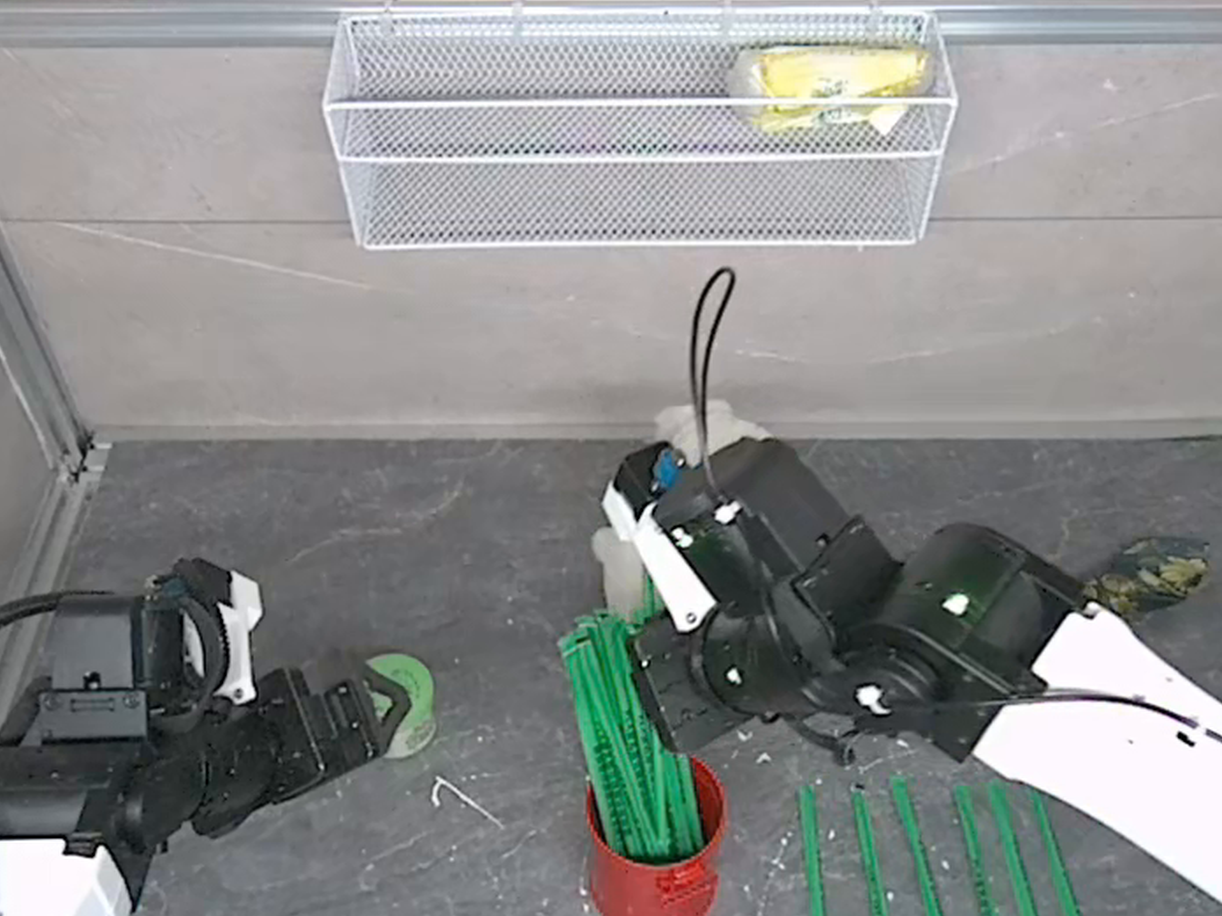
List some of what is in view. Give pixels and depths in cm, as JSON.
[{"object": "red cylindrical container", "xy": [653, 901], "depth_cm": 85.3}, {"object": "small green lidded jar", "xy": [407, 672], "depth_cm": 100.3}, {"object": "white wire mesh basket", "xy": [813, 127], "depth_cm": 90.8}]
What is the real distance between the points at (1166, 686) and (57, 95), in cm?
92.5
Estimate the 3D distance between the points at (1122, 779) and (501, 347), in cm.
83.3
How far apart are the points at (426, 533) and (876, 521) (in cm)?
41.0
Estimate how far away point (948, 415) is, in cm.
122.3
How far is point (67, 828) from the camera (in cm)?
52.8
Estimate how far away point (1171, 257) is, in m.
1.113
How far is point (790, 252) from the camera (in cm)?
110.5
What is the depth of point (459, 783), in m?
0.995
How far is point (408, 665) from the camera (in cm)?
100.2
